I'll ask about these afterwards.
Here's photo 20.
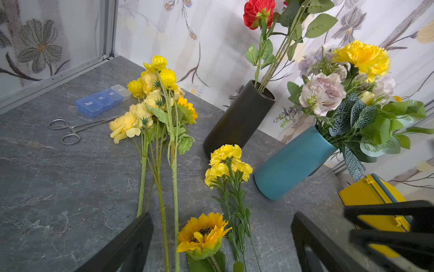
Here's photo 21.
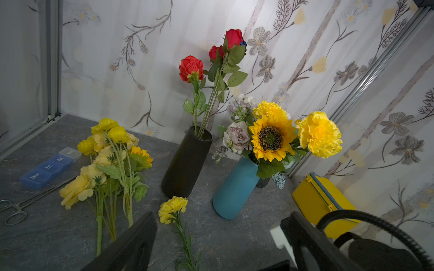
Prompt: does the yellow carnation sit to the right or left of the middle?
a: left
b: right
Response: b

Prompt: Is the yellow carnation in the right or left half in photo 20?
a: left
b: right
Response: b

